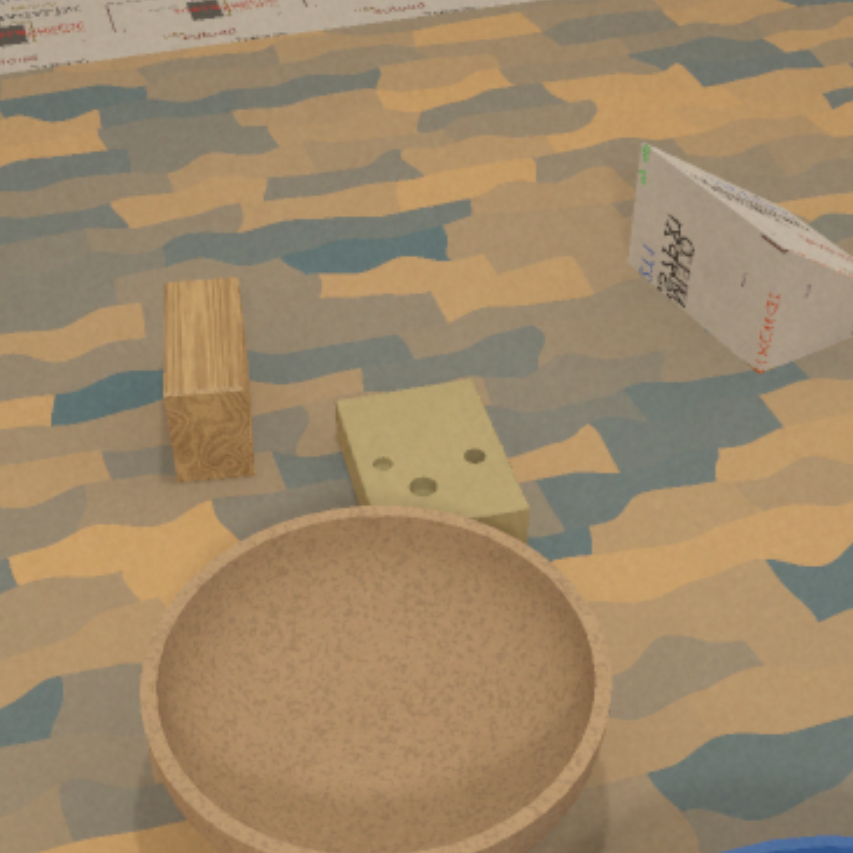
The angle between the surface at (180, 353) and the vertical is 90 degrees.
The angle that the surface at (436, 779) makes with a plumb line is 90 degrees.
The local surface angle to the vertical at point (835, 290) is 0 degrees.
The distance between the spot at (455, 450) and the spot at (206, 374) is 3.4 in.
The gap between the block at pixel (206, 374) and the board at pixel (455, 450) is 1.2 in.
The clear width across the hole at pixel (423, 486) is 0.4 in.
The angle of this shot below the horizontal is 41 degrees.
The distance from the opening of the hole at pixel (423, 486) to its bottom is 0.2 in.
